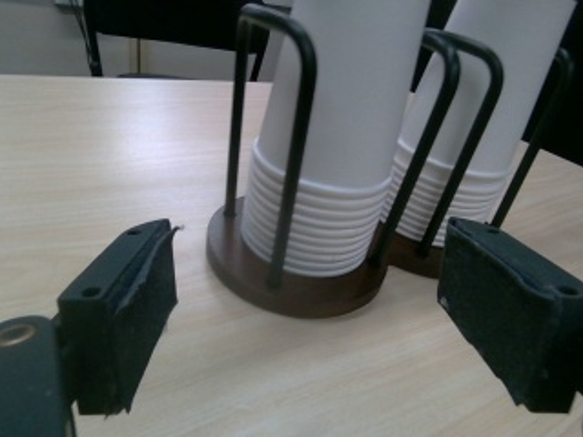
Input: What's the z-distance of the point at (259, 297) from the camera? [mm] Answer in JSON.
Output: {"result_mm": 196}
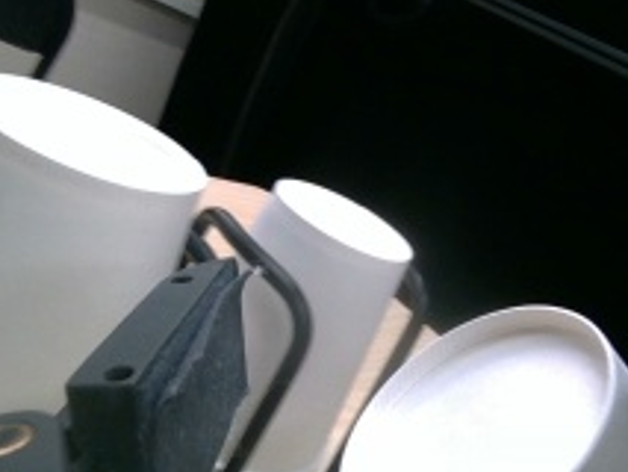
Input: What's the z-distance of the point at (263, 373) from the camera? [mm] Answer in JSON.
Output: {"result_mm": 214}
